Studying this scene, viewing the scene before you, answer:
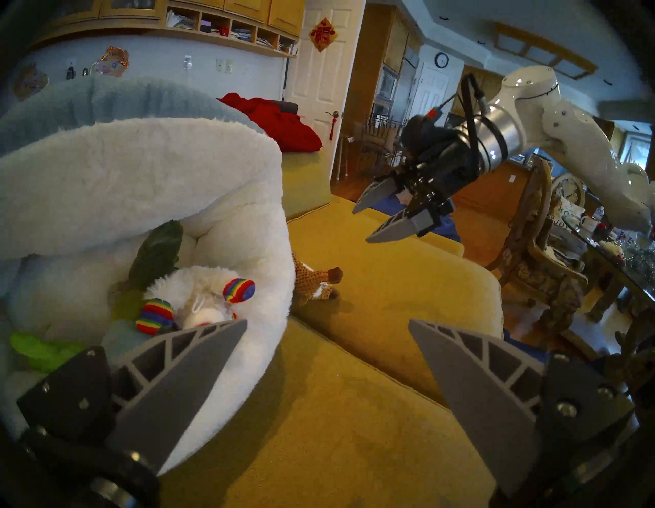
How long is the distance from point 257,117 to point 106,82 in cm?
68.4

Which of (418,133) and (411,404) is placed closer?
(418,133)

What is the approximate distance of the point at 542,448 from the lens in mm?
45

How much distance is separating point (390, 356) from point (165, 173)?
0.444 meters

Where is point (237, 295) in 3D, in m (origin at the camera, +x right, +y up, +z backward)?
(-0.093, -0.042, -0.252)

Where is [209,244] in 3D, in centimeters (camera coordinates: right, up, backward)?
(-18.0, 1.5, -37.2)

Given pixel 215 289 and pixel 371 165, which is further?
pixel 371 165

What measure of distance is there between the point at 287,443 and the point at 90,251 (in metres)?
0.355

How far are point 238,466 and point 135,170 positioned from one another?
32.1cm

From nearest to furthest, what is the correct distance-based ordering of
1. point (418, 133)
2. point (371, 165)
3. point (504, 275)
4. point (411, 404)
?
point (418, 133)
point (411, 404)
point (504, 275)
point (371, 165)

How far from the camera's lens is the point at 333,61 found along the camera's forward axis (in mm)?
2234

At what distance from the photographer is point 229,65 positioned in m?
1.892

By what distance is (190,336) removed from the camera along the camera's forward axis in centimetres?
8.3

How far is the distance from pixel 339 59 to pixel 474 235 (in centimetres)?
247.9

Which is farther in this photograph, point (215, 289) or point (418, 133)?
point (418, 133)

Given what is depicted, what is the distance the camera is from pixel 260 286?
31.2 cm

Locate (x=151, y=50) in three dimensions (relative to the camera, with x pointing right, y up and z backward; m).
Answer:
(-1.194, 1.390, -1.318)

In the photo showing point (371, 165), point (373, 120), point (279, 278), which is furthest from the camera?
point (371, 165)

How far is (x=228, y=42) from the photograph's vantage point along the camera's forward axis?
63.87 inches

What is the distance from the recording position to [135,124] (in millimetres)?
169

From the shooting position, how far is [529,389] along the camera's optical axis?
62 millimetres

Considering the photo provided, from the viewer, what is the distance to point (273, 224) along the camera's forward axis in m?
0.377

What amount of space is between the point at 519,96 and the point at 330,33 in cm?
269.9
